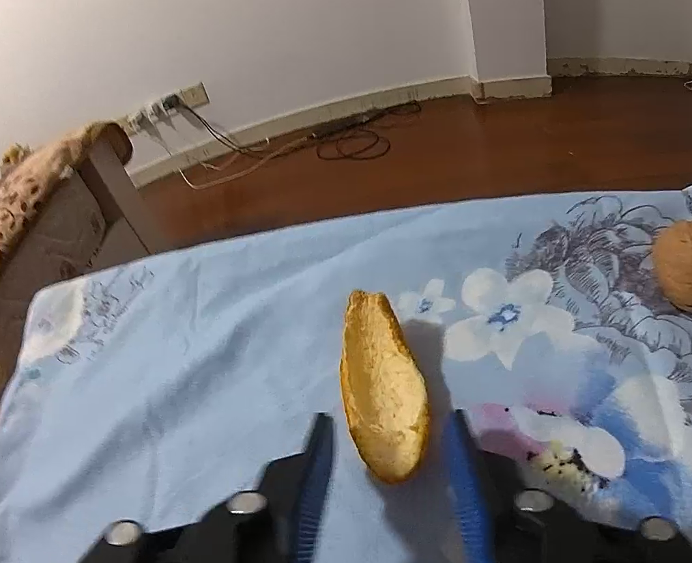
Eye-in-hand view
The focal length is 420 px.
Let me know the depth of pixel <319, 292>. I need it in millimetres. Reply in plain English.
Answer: Along the camera's viewing axis, pixel <319, 292> is 188 millimeters out.
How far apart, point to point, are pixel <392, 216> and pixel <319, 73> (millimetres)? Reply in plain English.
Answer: Pixel <319, 73> lies at a distance from pixel <392, 216> of about 1469 millimeters.
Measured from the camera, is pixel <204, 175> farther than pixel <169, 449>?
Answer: Yes
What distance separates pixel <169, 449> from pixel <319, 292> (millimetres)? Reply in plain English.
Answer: The Euclidean distance from pixel <169, 449> to pixel <319, 292> measures 97 millimeters.
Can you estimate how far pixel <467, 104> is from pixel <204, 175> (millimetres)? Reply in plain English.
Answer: The direct distance between pixel <204, 175> and pixel <467, 104> works out to 1033 millimeters.
